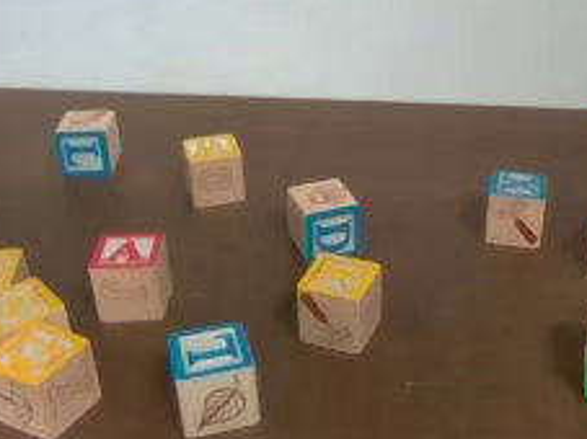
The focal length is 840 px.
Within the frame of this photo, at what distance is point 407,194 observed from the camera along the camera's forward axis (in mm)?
499

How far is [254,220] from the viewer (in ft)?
1.586

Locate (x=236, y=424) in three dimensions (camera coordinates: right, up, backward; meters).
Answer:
(-0.021, -0.082, -0.343)

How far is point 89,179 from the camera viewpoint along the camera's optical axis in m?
0.536

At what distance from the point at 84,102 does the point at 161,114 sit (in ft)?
0.222

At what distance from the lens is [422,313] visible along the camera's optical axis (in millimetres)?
400

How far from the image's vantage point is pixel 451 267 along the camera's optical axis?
0.432m

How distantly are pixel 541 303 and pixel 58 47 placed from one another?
416 mm

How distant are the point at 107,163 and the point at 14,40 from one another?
7.00 inches

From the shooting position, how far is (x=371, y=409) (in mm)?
347

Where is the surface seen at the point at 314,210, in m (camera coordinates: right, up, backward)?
(0.012, 0.005, -0.426)

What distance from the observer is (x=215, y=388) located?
331mm

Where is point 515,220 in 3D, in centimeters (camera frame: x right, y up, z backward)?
(12.0, -0.1, -44.0)

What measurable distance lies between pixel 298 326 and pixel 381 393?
0.053 m

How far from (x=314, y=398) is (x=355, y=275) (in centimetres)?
5.8

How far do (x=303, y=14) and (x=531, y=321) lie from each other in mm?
303

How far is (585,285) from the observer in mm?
411

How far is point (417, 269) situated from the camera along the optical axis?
0.433 meters
